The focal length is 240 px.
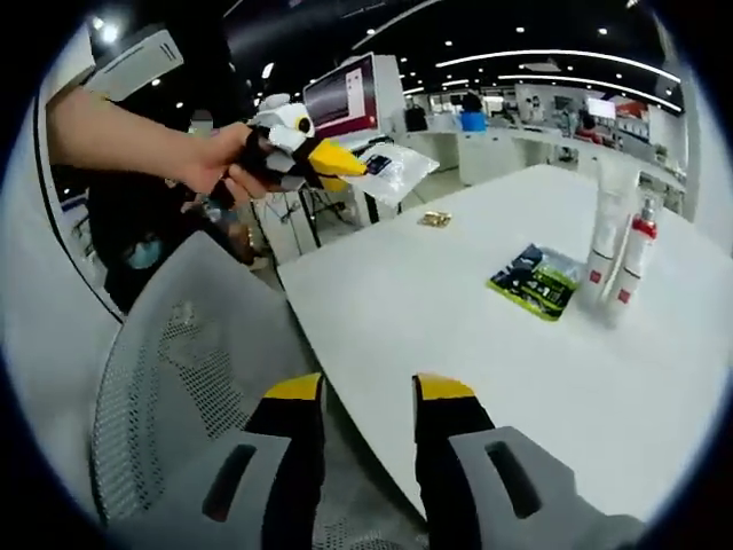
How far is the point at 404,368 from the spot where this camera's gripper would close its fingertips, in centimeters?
12.0

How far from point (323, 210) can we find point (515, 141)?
2.221 metres

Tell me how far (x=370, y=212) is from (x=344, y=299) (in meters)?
0.572

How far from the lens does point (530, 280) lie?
286mm

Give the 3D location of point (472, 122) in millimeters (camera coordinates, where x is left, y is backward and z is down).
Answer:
(-1241, -2315, -1789)

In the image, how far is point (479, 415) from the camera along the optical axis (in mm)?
69

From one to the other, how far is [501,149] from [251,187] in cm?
276.2

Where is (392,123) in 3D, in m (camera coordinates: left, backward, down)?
(-0.399, -3.560, -2.514)

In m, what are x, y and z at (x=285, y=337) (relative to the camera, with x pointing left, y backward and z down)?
(0.108, -0.296, 0.086)

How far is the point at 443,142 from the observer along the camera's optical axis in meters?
3.105

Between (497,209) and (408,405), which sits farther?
(497,209)

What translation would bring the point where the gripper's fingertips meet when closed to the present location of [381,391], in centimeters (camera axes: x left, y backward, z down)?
(-0.2, -9.1, 6.3)

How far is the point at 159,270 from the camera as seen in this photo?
0.184 metres

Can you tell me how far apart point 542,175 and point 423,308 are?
2.690 feet

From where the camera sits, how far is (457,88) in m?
4.115

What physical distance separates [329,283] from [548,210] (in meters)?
0.545

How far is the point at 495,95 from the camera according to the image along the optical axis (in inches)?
147.87

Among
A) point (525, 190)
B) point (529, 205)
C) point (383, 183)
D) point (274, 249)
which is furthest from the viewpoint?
point (274, 249)

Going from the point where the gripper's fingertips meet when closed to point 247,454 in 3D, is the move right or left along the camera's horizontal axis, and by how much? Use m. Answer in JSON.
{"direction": "left", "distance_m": 0.048}

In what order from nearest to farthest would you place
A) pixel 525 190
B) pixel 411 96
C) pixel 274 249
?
pixel 525 190, pixel 274 249, pixel 411 96

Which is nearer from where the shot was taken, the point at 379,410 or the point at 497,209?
the point at 379,410

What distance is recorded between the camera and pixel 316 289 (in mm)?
381

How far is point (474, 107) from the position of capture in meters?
3.136

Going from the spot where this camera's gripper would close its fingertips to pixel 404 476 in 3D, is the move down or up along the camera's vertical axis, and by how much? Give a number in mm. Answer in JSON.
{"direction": "down", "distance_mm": 111}

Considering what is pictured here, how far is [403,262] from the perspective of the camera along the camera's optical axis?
1.298ft

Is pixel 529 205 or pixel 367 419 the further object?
pixel 529 205

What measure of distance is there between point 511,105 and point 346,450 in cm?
592.0
